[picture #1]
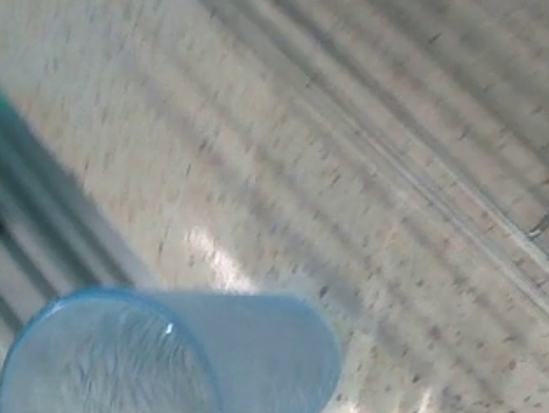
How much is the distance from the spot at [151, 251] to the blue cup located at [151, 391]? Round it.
0.10 m.
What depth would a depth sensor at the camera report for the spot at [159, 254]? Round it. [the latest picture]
0.38 m.
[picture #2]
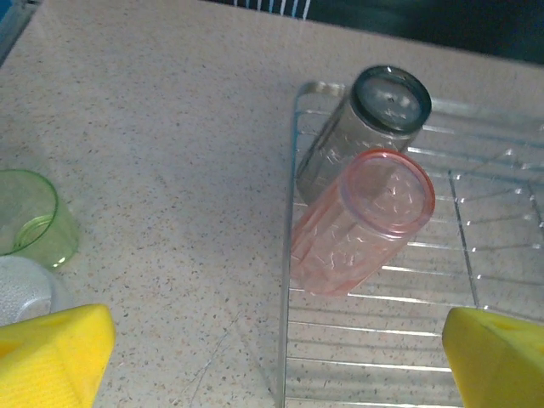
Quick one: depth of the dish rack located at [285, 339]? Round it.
0.31 m.
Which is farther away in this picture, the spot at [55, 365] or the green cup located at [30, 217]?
The green cup located at [30, 217].
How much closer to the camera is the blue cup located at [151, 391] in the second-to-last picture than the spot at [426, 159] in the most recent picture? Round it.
0.14 m.
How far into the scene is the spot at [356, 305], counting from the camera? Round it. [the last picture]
0.34 m.
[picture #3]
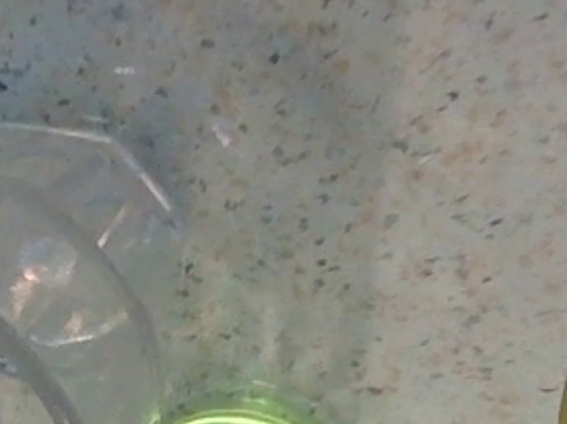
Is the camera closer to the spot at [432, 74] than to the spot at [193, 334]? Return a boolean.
True
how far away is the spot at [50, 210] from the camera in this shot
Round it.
0.19 m.
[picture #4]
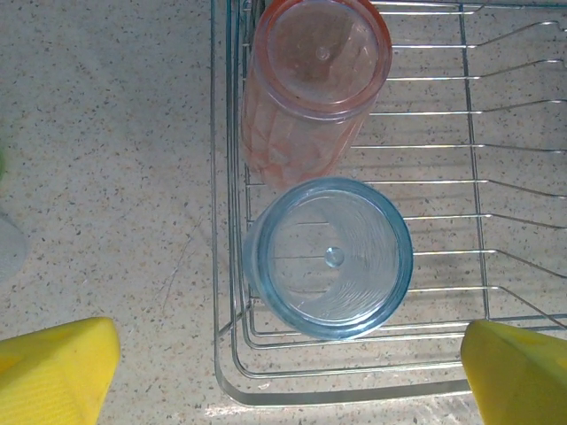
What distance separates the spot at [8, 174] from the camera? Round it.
0.29 m.
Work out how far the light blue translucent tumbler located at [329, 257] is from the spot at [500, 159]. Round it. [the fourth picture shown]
0.27 m.
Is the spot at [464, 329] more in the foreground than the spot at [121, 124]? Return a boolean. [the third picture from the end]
True
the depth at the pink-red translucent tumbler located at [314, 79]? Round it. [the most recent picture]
0.15 m.
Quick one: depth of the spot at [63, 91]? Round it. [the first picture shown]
0.41 m.
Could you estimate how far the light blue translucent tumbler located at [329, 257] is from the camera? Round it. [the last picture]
0.14 m.
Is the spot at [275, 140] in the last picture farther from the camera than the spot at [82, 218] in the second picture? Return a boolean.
False
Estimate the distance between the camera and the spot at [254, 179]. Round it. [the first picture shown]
0.36 m.
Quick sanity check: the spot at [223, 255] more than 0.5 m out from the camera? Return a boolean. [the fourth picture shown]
False
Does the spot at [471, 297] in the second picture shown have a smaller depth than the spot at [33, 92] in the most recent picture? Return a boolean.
False
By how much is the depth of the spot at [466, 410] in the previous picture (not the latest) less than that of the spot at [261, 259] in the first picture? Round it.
0.16 m.
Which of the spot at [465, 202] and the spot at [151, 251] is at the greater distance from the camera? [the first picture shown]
The spot at [151, 251].
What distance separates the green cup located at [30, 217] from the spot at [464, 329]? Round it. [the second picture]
0.36 m.
